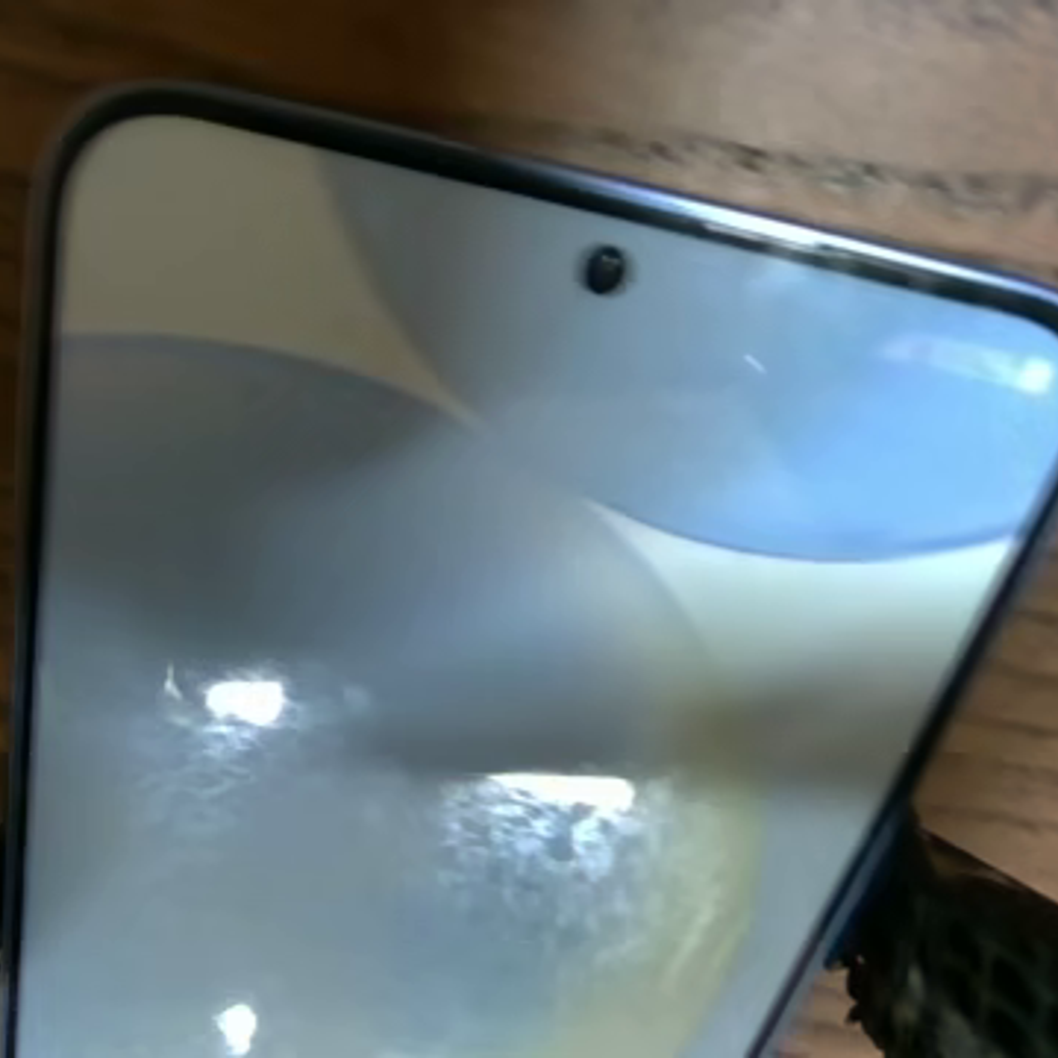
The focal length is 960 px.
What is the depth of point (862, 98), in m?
0.068
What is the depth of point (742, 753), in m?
0.078
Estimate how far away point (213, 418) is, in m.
0.070
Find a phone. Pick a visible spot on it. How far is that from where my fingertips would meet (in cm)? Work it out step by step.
Where the fingertips would meet: at (431, 868), depth ≈ 9.5 cm
Phone: at (551, 465), depth ≈ 7.0 cm
Ahead = object depth - fingertip depth = 7.0 - 9.5 = -2.5 cm
Right of the fingertips ≈ 0.9 cm
Down from the fingertips ≈ -3.8 cm
Distance = √(ahead² + right² + down²) = √((-2.5)² + 0.9² + (-3.8)²) = 4.6 cm
